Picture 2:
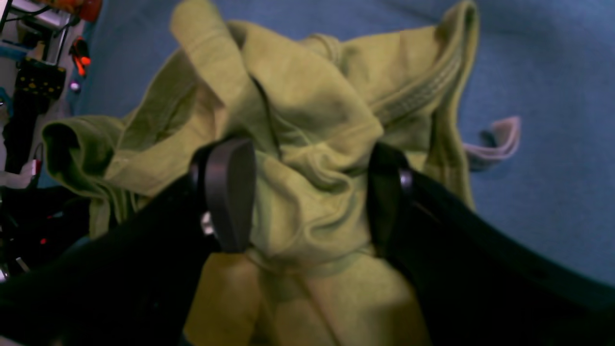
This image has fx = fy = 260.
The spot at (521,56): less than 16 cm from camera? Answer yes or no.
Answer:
yes
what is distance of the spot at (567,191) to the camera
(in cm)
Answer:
~7.3 cm
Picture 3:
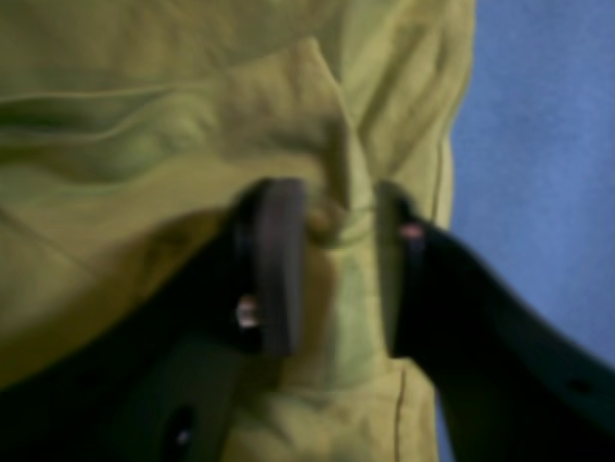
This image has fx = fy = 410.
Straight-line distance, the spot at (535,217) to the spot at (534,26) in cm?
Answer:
~8.1 cm
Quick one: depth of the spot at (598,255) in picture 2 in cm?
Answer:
~6.8 cm
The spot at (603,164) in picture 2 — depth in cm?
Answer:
~6.9 cm
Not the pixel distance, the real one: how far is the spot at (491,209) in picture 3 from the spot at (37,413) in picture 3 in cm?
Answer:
~15.7 cm
